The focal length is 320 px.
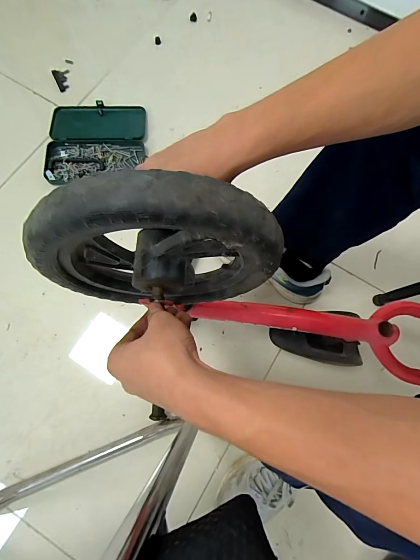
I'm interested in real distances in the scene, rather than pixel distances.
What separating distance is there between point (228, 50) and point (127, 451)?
112.5 centimetres

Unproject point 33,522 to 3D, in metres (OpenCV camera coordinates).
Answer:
(-0.333, 0.458, 0.602)

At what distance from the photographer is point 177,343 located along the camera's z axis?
24.9 centimetres

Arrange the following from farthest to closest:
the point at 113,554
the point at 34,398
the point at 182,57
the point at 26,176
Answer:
the point at 182,57, the point at 26,176, the point at 34,398, the point at 113,554

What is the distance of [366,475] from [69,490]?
0.66 m

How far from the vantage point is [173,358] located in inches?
9.26

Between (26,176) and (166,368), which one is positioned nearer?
(166,368)

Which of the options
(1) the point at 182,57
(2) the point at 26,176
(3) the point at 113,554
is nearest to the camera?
(3) the point at 113,554

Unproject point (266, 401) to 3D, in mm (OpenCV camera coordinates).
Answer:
(37, 78, 205)

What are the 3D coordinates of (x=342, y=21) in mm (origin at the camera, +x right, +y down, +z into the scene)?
(409, -800, 967)

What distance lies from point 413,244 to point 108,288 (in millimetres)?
699

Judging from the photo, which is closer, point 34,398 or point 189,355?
point 189,355

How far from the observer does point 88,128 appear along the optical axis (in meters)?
0.82

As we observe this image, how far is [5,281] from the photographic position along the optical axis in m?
0.72

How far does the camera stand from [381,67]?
0.761ft

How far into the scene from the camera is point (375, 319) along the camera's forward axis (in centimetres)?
52.1

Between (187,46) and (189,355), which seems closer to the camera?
(189,355)

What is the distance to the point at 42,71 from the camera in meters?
0.86

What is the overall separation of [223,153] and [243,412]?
0.20 meters

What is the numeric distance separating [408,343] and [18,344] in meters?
0.91

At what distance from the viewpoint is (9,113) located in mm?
848

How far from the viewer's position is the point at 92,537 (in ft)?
2.00

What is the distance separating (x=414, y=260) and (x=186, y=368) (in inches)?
28.68
